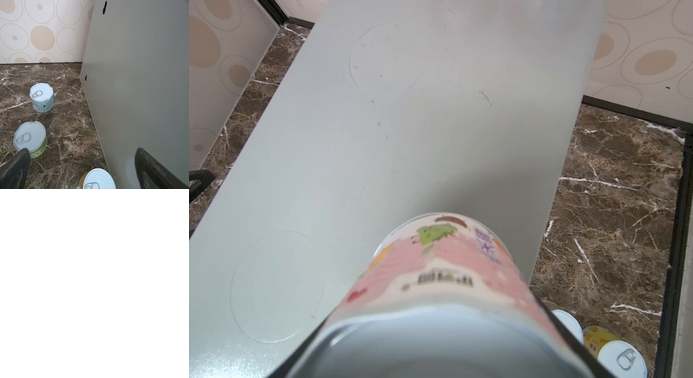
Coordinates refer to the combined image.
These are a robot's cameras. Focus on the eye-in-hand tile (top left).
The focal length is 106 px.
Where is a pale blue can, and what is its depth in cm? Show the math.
Pixel: (41, 96)
Endpoints: (39, 83), (45, 111)
Span in pixels = √((45 − 39)² + (111 − 83)²) = 29 px
True span ≈ 9.6 cm
Distance from the camera = focal length × true span / span in pixels = 106 × 9.6 / 29 = 35.1 cm
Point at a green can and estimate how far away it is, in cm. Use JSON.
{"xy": [30, 139], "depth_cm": 26.2}
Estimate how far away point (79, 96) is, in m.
0.445
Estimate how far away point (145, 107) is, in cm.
16.9
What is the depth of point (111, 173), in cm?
29.0
